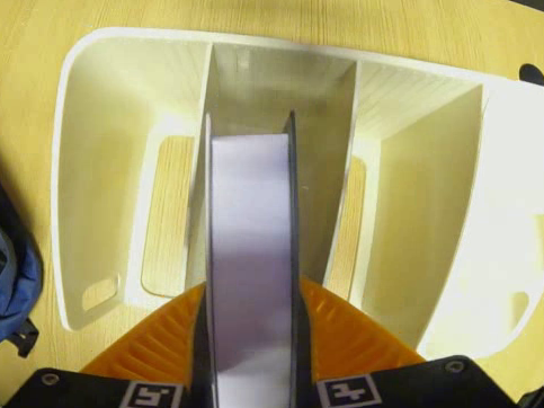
What's the z-distance of the surface at x=213, y=193 from the camera? Round it. Tell me briefly.
Roughly 14 cm from the viewpoint.
How much distance lies between the surface at x=484, y=16 and the surface at x=157, y=11, point to point? Round it. Tell me briefly.
Estimated: 40 cm.
Is the distance from the camera to the surface at x=484, y=16 smaller than the distance from the camera to the surface at x=403, y=258?
no
How much farther from the viewer is the surface at x=449, y=21 than the surface at x=174, y=369? Round it. Tell me briefly.
Something like 24 cm.
